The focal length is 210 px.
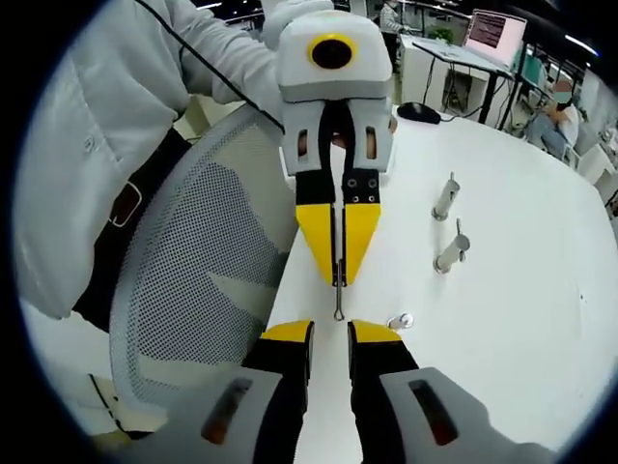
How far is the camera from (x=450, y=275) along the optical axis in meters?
0.219

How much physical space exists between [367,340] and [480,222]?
0.286 meters

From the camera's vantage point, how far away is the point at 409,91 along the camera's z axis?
1.456 m

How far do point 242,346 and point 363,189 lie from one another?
24.8cm

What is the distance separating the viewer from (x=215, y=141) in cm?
21.1

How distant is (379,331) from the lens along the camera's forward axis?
90 mm

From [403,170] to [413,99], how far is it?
1.817 meters

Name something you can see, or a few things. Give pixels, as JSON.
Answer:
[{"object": "mesh office chair", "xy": [194, 262]}, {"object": "thin cotter pin", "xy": [338, 295]}]

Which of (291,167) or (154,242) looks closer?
(291,167)

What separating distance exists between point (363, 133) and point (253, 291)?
0.241 m

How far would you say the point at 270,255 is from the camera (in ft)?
0.963

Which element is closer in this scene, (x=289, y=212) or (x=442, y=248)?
(x=442, y=248)

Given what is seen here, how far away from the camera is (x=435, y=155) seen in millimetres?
331

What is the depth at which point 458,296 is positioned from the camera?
204mm

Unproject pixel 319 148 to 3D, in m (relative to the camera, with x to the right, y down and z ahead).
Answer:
(-0.002, -0.052, 0.119)

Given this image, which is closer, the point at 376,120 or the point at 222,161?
the point at 376,120

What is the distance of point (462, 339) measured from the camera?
175mm

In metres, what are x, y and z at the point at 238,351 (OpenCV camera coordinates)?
(-0.111, 0.156, 0.219)
